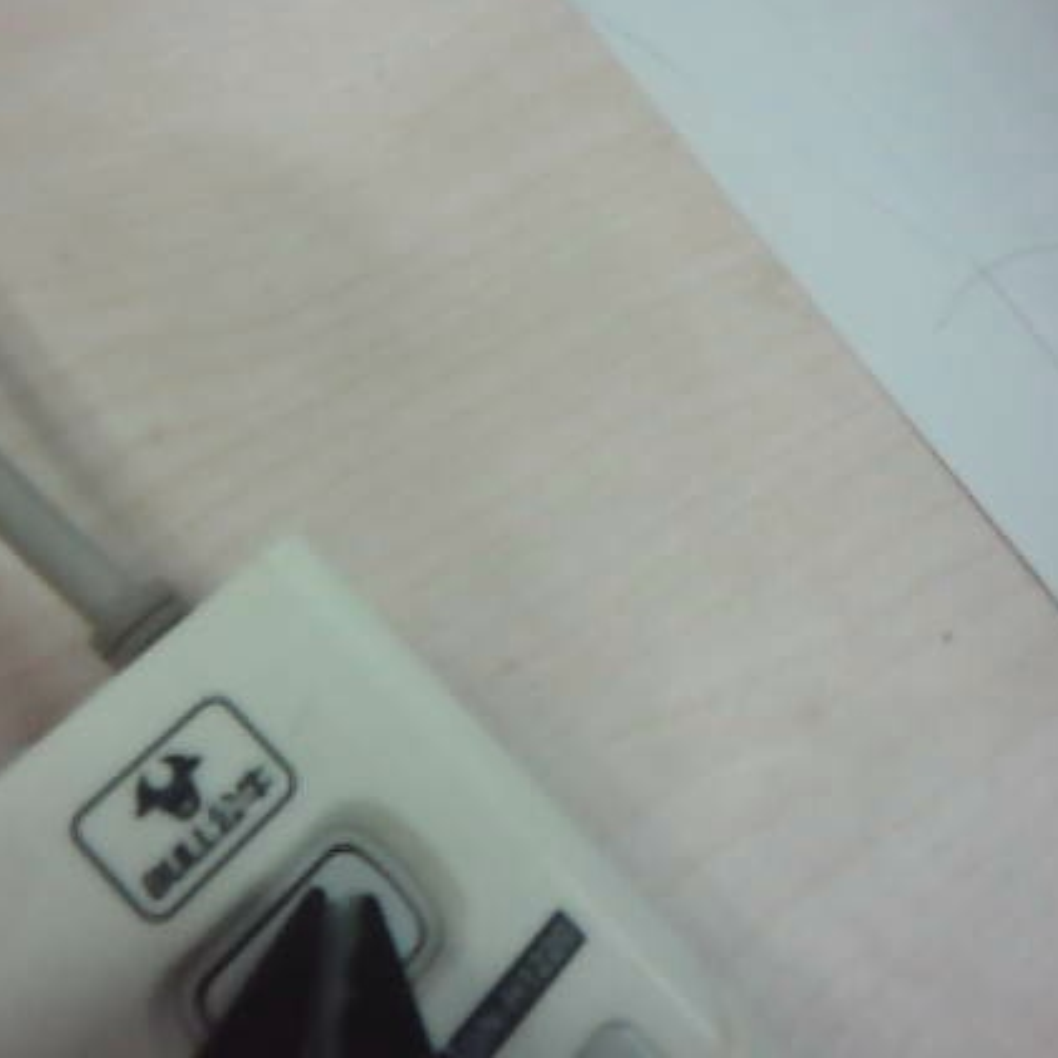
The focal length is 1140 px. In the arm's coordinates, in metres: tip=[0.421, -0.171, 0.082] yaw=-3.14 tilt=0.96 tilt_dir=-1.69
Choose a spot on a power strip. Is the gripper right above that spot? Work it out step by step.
Power strip: pixel (275, 755)
Going straight down, the gripper lands at: (299, 939)
Gap right in the picture ≈ -0.006 m
Gap up in the picture ≈ 0.014 m
Picture right, in the arm's axes = (cos(yaw), sin(yaw)) = (cos(-3.14), sin(-3.14)) = (-1.000, -0.002)
Picture up, in the arm's axes = (-sin(yaw), cos(yaw)) = (0.002, -1.000)
Move = gap right × picture right + gap up × picture up = -0.006 × (-1.000, -0.002) + 0.014 × (0.002, -1.000) = (0.006, -0.014) m
New position = tip + move = (0.421, -0.171) + (0.006, -0.014) = (0.427, -0.185) m
Distance to move = √(0.006² + (-0.014)²) = 0.015 m
Lined up (within 0.02 m)? 0.015 < 0.02, so yes
